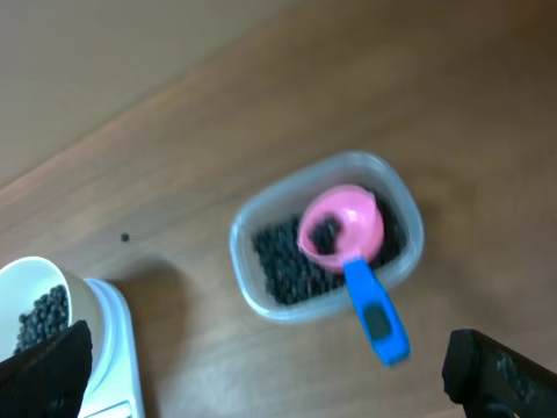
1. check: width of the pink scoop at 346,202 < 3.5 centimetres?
nope
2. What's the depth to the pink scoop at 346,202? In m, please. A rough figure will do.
0.35 metres.
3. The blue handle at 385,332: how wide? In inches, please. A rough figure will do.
Around 1 inch, I'd say.
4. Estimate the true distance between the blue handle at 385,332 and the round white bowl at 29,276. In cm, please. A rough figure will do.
~40 centimetres
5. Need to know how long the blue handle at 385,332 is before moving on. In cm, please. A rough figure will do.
8 centimetres.
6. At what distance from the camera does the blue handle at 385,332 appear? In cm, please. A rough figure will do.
I'd say 25 centimetres.
